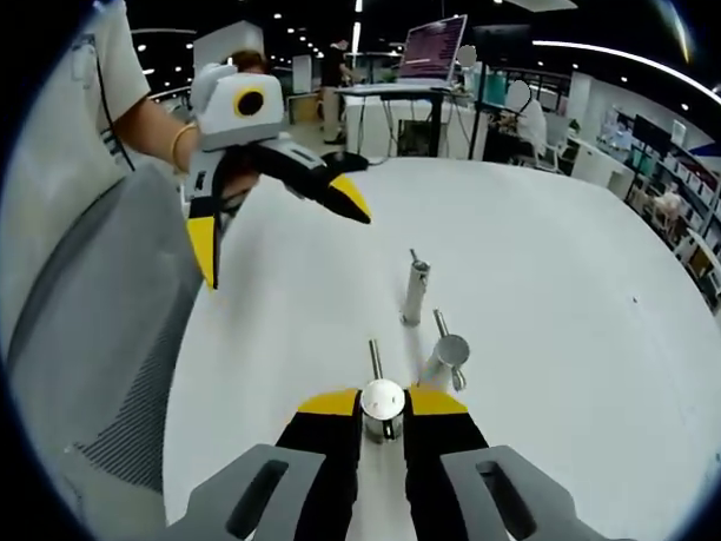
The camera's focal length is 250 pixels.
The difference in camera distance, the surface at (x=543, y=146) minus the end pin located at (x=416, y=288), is one hundred thirty-six centimetres.
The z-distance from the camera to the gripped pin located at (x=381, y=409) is ten centimetres.
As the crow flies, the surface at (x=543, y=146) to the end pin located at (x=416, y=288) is two hundred thirty-three centimetres.
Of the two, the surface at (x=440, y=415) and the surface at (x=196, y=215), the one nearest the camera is the surface at (x=440, y=415).
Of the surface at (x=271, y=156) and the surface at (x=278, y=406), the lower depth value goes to the surface at (x=278, y=406).
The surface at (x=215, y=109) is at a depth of fourteen centimetres.
